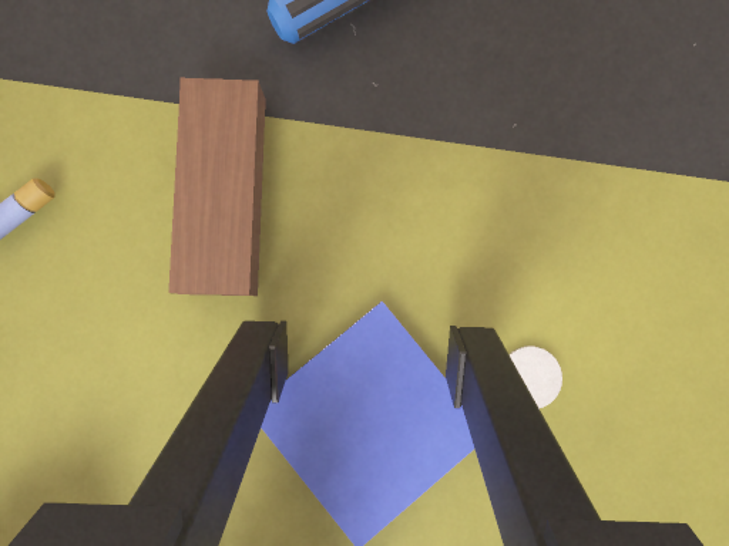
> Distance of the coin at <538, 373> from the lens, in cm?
16.8
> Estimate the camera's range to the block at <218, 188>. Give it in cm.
15.7
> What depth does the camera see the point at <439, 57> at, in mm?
180
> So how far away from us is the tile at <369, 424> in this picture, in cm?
16.2
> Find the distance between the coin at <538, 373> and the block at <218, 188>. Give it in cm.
13.2
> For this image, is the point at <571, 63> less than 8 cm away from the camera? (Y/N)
N.
